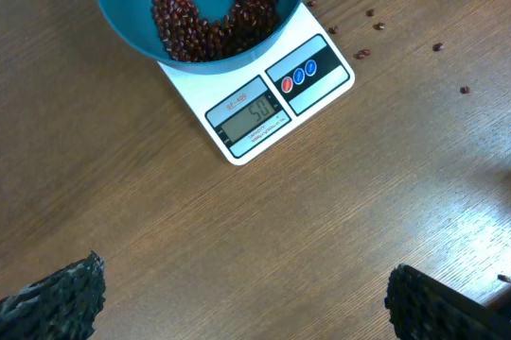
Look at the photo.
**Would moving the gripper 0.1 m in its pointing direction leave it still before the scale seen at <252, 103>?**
yes

